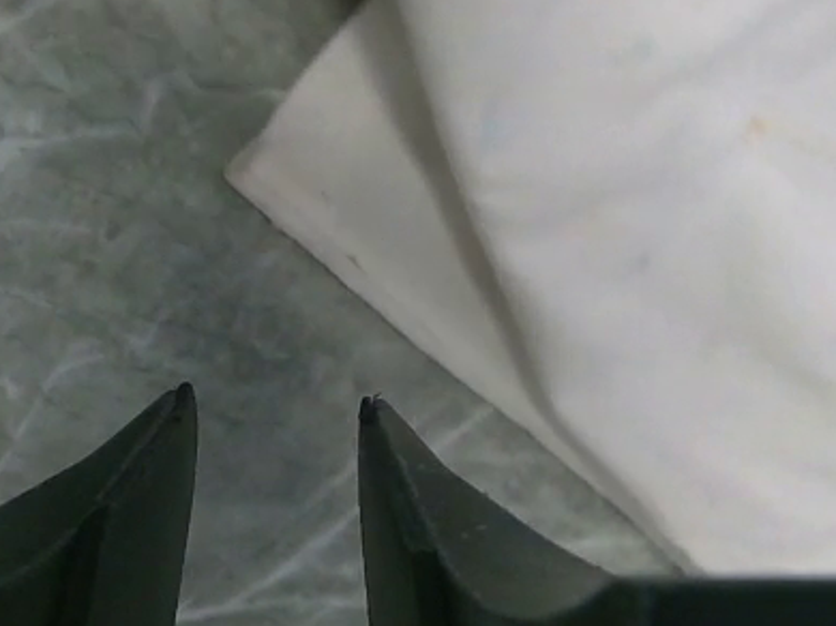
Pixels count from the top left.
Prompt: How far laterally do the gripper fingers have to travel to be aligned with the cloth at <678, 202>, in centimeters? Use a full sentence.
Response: Measured left/right from the fingertips, the cloth at <678, 202> sits 8.8 centimeters to the right.

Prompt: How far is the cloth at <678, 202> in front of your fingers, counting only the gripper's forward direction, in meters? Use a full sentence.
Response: Measured along the approach axis, the fingertips are short of the cloth at <678, 202> by 0.059 meters.

